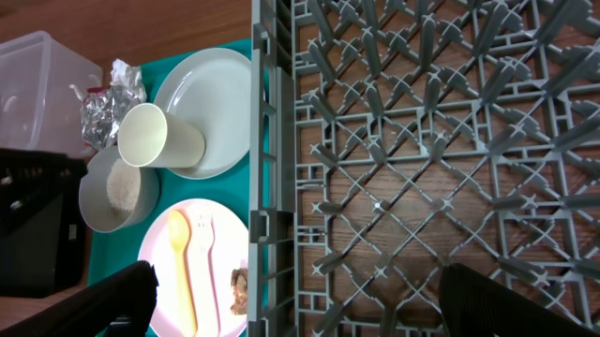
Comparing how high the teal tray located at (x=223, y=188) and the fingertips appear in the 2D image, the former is higher.
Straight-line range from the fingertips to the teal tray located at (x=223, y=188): 325 millimetres.
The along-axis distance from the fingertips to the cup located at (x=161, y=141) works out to 250 millimetres.
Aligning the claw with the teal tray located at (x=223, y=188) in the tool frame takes 100 millimetres left and 123 millimetres down.
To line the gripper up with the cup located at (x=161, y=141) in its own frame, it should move 155 millimetres left and 45 millimetres down.
